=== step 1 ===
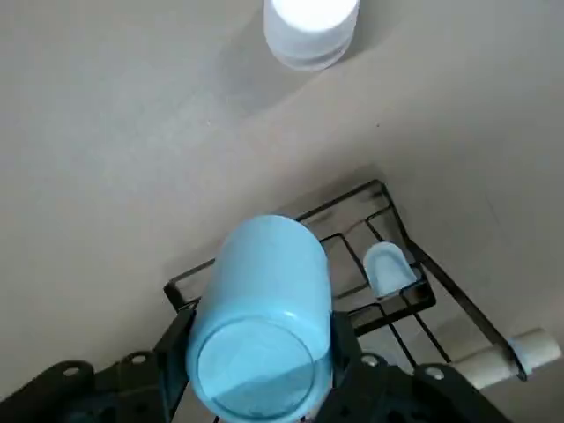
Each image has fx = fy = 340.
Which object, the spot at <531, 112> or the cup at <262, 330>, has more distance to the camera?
spot at <531, 112>

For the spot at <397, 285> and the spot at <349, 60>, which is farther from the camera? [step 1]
spot at <349, 60>

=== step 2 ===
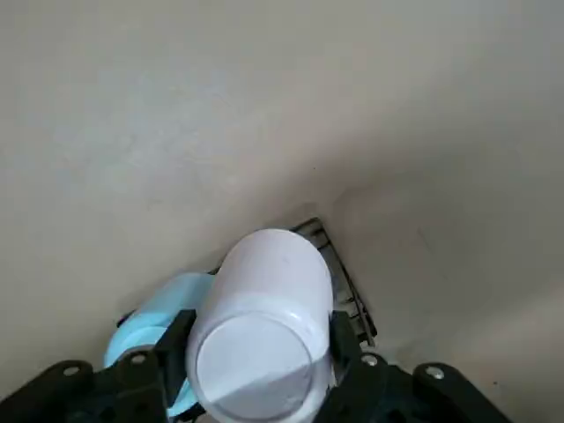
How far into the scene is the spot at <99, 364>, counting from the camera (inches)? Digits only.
14.1

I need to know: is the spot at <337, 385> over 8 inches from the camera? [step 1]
No

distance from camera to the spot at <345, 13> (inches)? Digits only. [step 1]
8.0

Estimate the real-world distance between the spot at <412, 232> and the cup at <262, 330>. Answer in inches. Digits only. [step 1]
9.5

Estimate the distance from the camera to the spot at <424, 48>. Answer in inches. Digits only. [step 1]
11.1

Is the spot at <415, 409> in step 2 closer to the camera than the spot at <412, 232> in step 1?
Yes

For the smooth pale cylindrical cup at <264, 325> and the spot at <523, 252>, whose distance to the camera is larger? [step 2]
spot at <523, 252>

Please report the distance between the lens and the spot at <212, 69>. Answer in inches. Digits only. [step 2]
11.7

